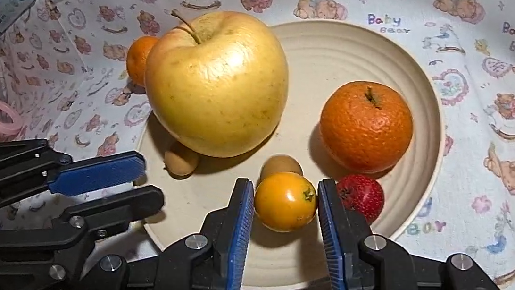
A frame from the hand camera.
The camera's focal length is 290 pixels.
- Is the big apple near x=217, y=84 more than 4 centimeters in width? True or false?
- true
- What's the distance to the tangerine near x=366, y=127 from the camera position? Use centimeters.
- About 13.1 centimeters.
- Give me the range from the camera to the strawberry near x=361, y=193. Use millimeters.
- It's about 125 millimeters away.
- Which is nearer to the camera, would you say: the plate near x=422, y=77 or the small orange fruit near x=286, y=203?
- the small orange fruit
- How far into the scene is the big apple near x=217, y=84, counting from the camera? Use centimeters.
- 13.7 centimeters from the camera.
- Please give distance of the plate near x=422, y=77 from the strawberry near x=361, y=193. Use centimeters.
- That's roughly 8.2 centimeters.
